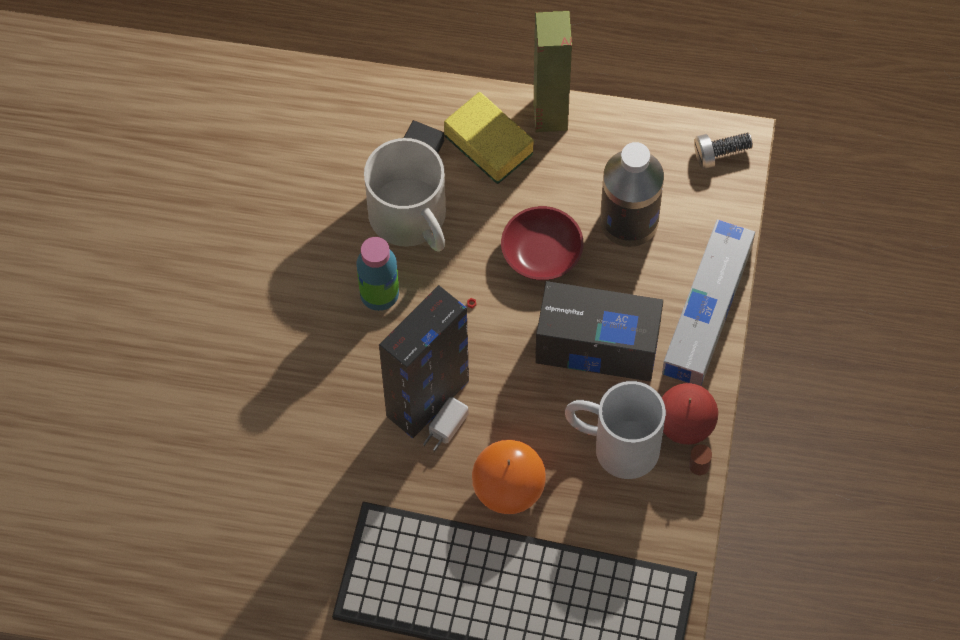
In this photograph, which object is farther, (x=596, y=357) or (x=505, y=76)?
(x=505, y=76)

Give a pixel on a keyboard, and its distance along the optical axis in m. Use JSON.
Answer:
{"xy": [501, 585], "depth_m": 2.616}

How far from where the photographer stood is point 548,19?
2711mm

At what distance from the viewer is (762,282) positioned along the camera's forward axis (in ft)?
12.414

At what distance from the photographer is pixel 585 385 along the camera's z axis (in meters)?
2.730

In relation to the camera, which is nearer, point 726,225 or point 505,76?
point 726,225

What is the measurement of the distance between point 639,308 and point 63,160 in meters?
0.681

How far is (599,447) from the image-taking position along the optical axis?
2.660 m

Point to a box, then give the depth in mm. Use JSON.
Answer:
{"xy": [425, 361], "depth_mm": 2571}

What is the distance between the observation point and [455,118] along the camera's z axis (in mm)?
2834

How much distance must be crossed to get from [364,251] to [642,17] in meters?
1.413

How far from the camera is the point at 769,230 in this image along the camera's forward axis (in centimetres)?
382.1

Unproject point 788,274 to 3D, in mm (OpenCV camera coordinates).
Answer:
(462, -68, 3789)

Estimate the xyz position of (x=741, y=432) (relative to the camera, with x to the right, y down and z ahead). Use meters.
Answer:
(0.380, 0.164, 3.681)

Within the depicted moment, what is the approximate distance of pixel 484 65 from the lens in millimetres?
3948

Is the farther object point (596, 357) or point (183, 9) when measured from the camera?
point (183, 9)

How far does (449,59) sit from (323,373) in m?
1.306

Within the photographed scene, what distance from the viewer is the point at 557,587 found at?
261.5cm

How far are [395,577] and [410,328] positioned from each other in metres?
0.267
